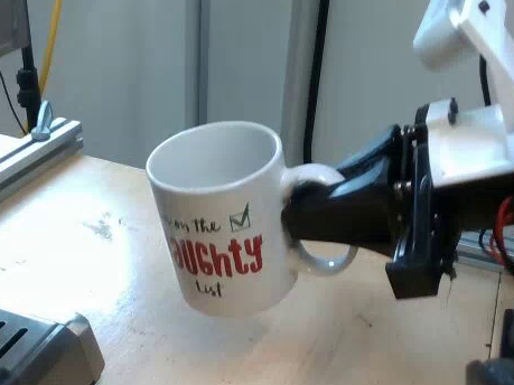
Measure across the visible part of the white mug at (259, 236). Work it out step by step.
Physical size ≈ 11.6 cm
Edge pixels: (226, 121), (279, 301)
Size in the image = sqrt((279 - 226)^2 + (301 - 121)^2) = 188 px
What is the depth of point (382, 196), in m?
0.354
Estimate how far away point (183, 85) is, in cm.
135.5
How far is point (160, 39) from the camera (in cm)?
132.5
